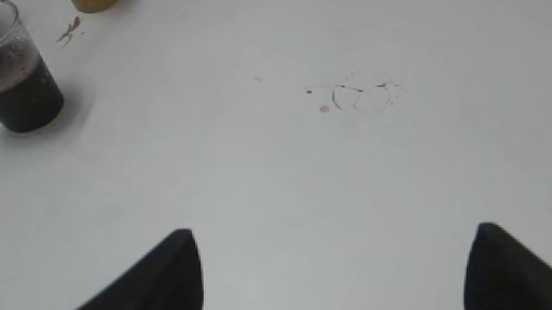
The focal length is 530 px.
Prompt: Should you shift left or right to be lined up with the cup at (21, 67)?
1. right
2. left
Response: 2. left

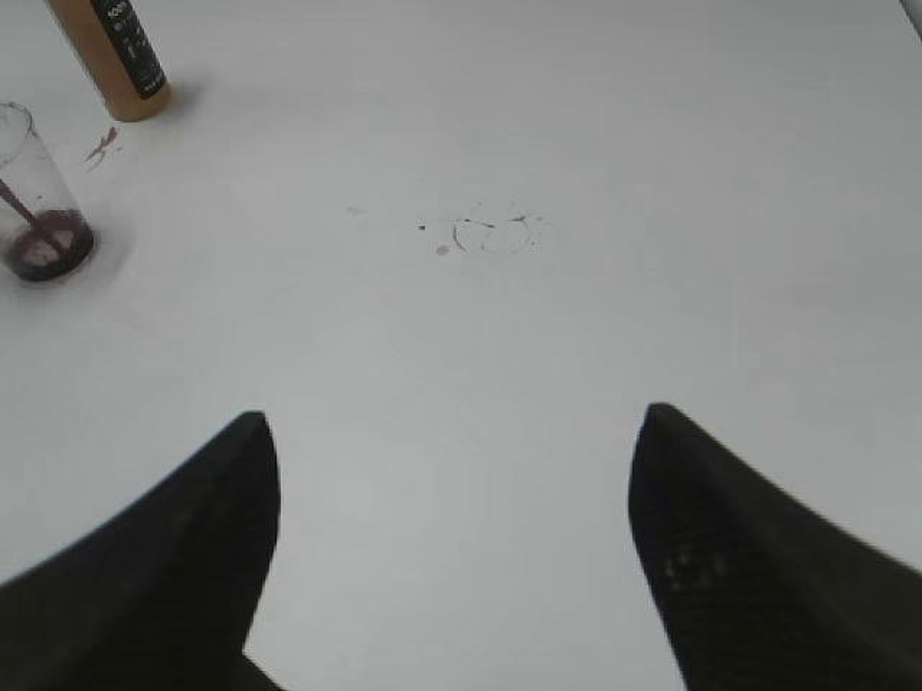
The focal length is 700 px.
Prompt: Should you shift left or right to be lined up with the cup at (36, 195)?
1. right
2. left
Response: 2. left

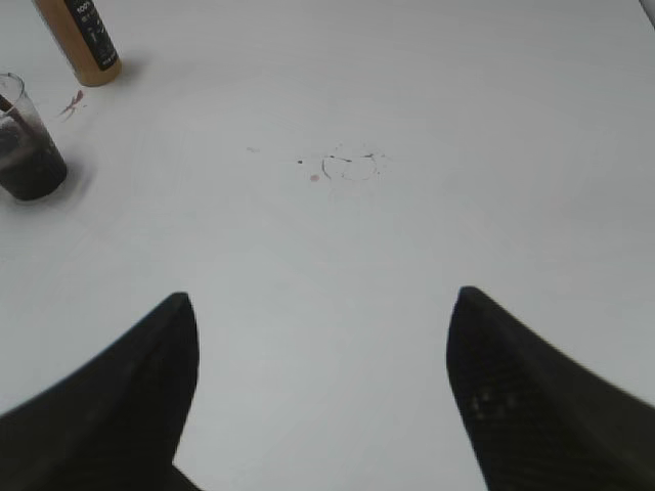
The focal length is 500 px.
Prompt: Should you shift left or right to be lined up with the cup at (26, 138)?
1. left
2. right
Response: 1. left

